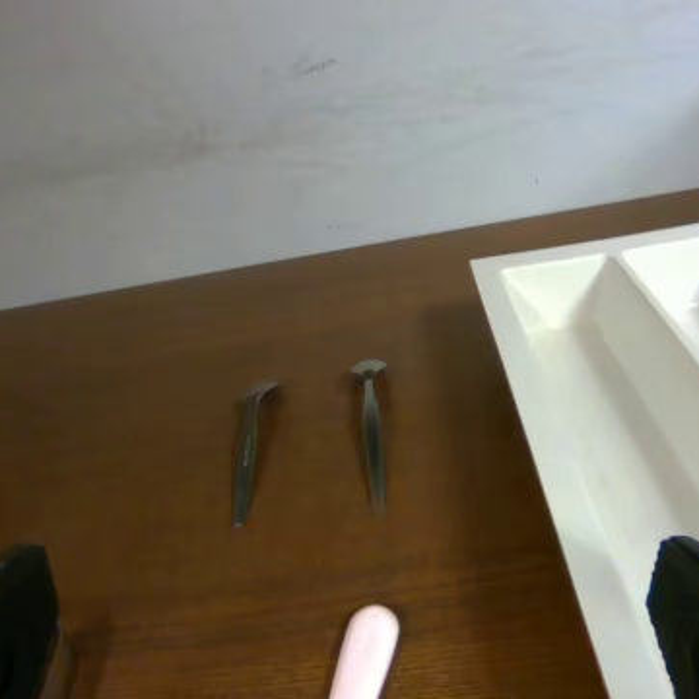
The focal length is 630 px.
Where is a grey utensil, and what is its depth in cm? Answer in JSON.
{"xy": [249, 428], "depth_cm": 39.9}
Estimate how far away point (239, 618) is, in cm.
28.5
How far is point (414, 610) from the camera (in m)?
0.27
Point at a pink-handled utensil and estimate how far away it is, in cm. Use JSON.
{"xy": [369, 639], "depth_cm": 25.7}
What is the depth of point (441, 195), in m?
0.59
